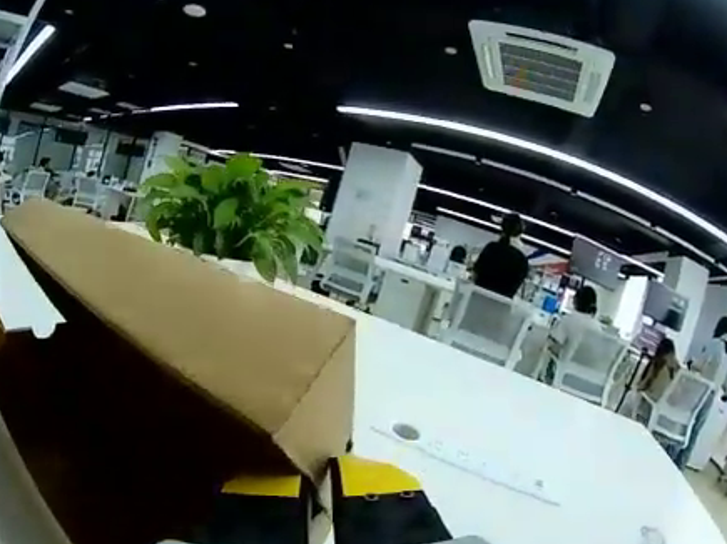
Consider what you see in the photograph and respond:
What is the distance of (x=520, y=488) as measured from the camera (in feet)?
1.194

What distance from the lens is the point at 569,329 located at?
2255 mm

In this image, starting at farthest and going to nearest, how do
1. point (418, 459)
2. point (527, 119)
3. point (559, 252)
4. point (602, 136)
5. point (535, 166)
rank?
point (559, 252)
point (535, 166)
point (527, 119)
point (602, 136)
point (418, 459)

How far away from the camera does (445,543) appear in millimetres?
56

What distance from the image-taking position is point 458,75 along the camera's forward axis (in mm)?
2719

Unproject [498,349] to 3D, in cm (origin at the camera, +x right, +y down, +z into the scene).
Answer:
(83.3, 45.4, 200.0)

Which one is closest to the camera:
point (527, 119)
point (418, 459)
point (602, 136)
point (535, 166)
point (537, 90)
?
point (418, 459)

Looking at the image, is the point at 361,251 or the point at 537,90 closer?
the point at 537,90

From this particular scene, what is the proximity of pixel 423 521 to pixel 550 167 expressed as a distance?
5.099 meters

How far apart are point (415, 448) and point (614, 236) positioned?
258.46 inches

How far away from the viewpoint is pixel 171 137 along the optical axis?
17.489ft

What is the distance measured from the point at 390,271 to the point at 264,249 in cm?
267.5

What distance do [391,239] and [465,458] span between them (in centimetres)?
530.3

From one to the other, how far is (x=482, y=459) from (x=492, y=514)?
11.8 cm

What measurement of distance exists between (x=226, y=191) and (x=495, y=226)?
18.709 feet

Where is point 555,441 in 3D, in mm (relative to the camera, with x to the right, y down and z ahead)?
(367, 300, 527)

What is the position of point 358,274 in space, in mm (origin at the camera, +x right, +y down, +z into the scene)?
(-47, 23, 3357)

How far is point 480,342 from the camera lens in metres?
2.038

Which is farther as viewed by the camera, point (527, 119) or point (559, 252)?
point (559, 252)

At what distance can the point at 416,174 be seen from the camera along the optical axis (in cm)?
578.8

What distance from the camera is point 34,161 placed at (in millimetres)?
3931

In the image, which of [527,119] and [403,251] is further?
[403,251]

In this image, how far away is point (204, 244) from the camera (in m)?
0.582
